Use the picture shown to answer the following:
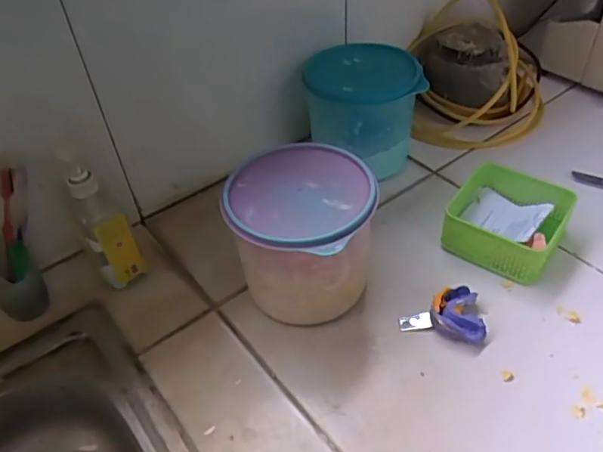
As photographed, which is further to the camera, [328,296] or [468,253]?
[468,253]

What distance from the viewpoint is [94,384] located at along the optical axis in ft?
1.986

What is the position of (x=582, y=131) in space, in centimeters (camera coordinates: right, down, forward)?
(46.6, -15.6, 87.3)

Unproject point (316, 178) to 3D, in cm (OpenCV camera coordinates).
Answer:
(1.6, -5.3, 58.5)

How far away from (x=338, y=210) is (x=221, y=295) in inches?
8.11

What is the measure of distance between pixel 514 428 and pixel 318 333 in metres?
0.227

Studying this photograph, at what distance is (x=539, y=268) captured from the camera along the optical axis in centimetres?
63.6

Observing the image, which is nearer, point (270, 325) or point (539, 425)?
point (539, 425)

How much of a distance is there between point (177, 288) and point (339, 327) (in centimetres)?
21.4

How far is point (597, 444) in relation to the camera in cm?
50.6

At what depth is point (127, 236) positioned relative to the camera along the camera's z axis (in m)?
0.642

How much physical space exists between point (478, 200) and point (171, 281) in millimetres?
434

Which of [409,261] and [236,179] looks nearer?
[236,179]

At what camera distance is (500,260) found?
25.63 inches

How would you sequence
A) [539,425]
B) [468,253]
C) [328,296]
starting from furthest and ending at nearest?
[468,253] > [328,296] > [539,425]

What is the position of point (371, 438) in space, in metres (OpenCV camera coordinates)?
(0.071, 0.215, 0.535)

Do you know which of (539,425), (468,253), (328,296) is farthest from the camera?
(468,253)

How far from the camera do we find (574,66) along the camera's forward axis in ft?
3.050

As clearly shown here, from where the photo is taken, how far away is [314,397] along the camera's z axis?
1.835 feet

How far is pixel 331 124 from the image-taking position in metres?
0.746

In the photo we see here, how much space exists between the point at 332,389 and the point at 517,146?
1.721 feet

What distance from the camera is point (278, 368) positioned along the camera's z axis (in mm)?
588

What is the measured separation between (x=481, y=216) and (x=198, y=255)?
39.1 centimetres
